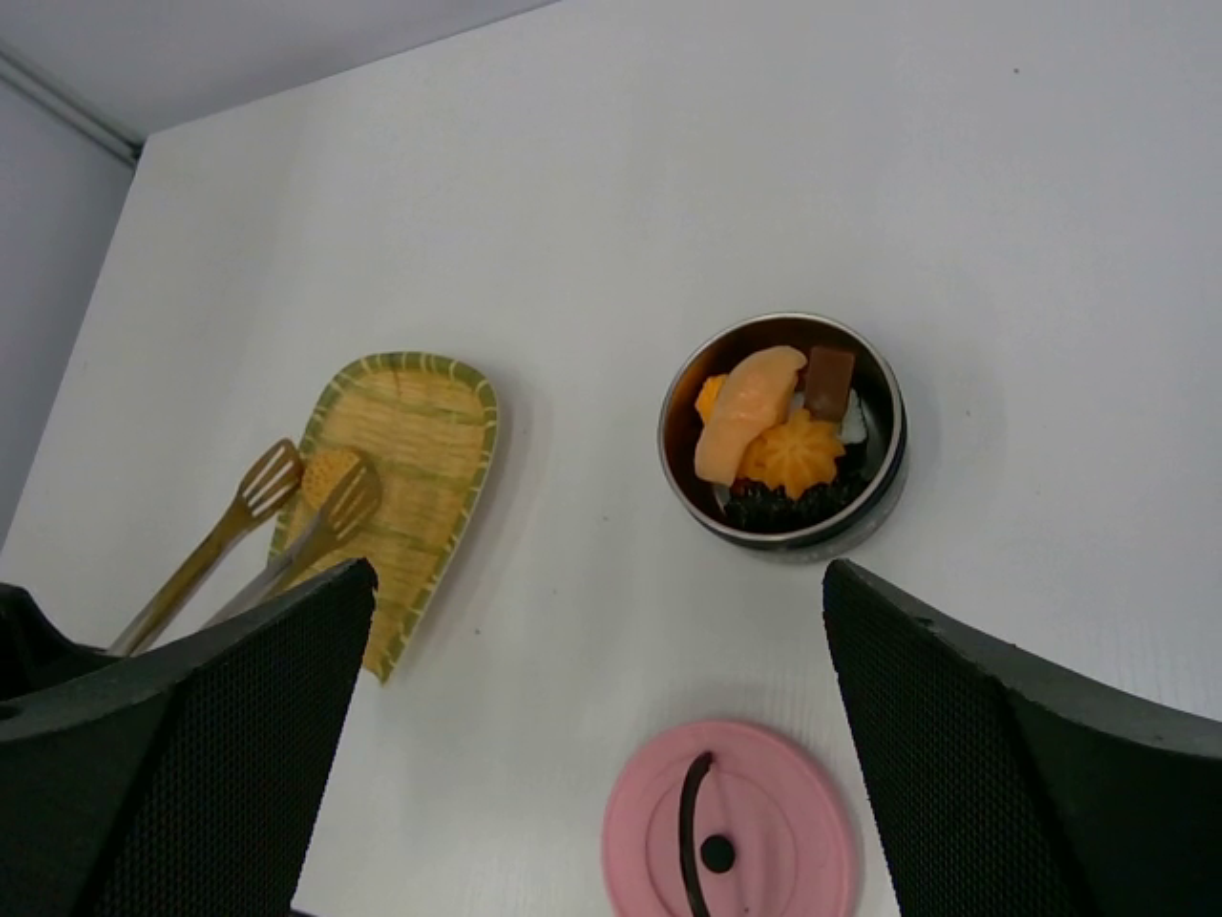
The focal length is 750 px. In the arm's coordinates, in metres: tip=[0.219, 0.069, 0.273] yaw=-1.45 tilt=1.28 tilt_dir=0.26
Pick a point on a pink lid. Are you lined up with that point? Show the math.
Pink lid: at (785, 822)
Spot straight below the gripper: (817, 683)
Offset right in the image ≈ -0.019 m
Offset up in the image ≈ -0.063 m
Image right, in the arm's axes = (cos(yaw), sin(yaw)) = (cos(-1.45), sin(-1.45)) = (0.121, -0.993)
Image up, in the arm's axes = (-sin(yaw), cos(yaw)) = (0.993, 0.121)
Move = offset right × image right + offset up × image up = -0.019 × (0.121, -0.993) + (-0.063) × (0.993, 0.121) = (-0.065, 0.011) m
Target = tip + move = (0.219, 0.069) + (-0.065, 0.011) = (0.154, 0.080) m
Distance to move = √((-0.065)² + 0.011²) = 0.066 m
Lined up (within 0.02 m)? 0.066 ≥ 0.02, so no
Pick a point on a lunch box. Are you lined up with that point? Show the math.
Lunch box: at (785, 545)
Spot straight below the gripper: (817, 683)
Offset right in the image ≈ -0.001 m
Offset up in the image ≈ 0.059 m
Image right, in the arm's axes = (cos(yaw), sin(yaw)) = (cos(-1.45), sin(-1.45)) = (0.121, -0.993)
Image up, in the arm's axes = (-sin(yaw), cos(yaw)) = (0.993, 0.121)
Move = offset right × image right + offset up × image up = -0.001 × (0.121, -0.993) + 0.059 × (0.993, 0.121) = (0.058, 0.008) m
Target = tip + move = (0.219, 0.069) + (0.058, 0.008) = (0.277, 0.077) m
Distance to move = √(0.058² + 0.008²) = 0.059 m
Lined up (within 0.02 m)? 0.059 ≥ 0.02, so no
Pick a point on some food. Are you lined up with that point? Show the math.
Food: at (751, 411)
Spot straight below the gripper: (817, 683)
Offset right in the image ≈ -0.009 m
Offset up in the image ≈ 0.124 m
Image right, in the arm's axes = (cos(yaw), sin(yaw)) = (cos(-1.45), sin(-1.45)) = (0.121, -0.993)
Image up, in the arm's axes = (-sin(yaw), cos(yaw)) = (0.993, 0.121)
Move = offset right × image right + offset up × image up = -0.009 × (0.121, -0.993) + 0.124 × (0.993, 0.121) = (0.122, 0.024) m
Target = tip + move = (0.219, 0.069) + (0.122, 0.024) = (0.341, 0.093) m
Distance to move = √(0.122² + 0.024²) = 0.124 m
Lined up (within 0.02 m)? 0.124 ≥ 0.02, so no
